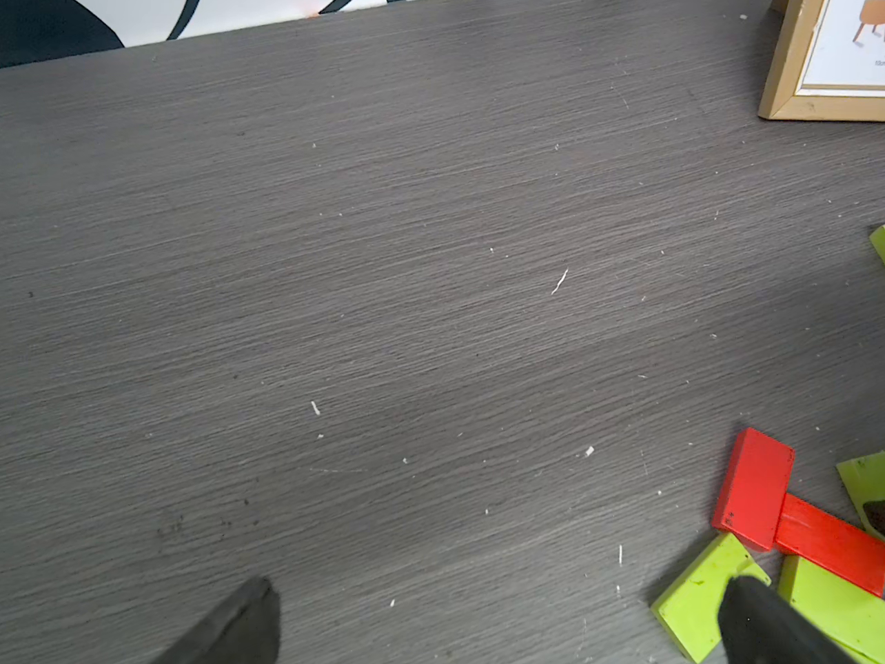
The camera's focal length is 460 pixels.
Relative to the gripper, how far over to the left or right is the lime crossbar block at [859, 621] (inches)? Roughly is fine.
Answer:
8 right
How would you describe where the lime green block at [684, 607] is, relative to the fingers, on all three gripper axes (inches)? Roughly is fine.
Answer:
4 right, 5 down, 4 forward
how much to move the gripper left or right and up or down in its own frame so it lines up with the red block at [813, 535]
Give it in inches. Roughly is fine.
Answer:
7 right, 5 down
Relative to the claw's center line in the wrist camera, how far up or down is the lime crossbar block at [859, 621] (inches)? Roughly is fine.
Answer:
6 down
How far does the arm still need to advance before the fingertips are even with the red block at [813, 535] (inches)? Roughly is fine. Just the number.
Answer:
5
